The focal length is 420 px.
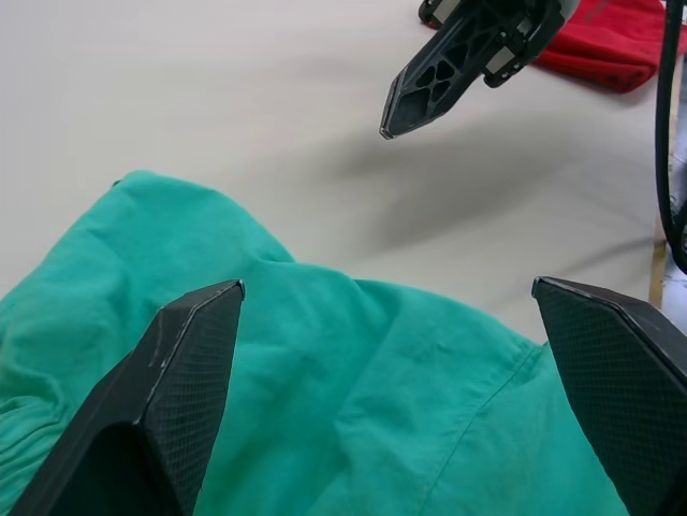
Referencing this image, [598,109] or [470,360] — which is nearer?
[470,360]

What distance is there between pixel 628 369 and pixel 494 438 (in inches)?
3.74

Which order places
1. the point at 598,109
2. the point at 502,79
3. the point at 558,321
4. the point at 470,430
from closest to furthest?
the point at 558,321 → the point at 470,430 → the point at 502,79 → the point at 598,109

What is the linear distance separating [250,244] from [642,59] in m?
0.370

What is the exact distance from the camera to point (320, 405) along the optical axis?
157 millimetres

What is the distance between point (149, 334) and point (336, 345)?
0.108 m

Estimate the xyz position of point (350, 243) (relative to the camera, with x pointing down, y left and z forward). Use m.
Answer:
(-0.007, -0.003, 0.223)

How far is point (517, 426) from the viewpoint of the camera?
15.2cm

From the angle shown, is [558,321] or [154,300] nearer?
[558,321]

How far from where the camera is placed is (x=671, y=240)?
0.827 feet

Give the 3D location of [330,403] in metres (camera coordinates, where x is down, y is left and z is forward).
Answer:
(0.055, 0.005, 0.158)

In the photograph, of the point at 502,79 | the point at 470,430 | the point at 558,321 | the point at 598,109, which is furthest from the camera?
the point at 598,109

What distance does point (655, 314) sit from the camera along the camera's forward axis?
0.071m

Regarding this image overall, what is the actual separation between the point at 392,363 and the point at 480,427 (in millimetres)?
39

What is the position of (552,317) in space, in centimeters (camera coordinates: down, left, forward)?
(1.4, -4.7, 9.4)

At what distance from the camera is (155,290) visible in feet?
0.566

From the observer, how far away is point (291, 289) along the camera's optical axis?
0.180 meters

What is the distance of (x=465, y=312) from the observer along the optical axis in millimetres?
184

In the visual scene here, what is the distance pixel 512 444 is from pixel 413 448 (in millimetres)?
35

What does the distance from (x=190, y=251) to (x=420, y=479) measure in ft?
0.429

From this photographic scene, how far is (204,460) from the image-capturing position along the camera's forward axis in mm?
73

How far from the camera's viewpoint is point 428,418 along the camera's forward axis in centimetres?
15.6

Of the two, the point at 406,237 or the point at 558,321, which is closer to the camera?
the point at 558,321
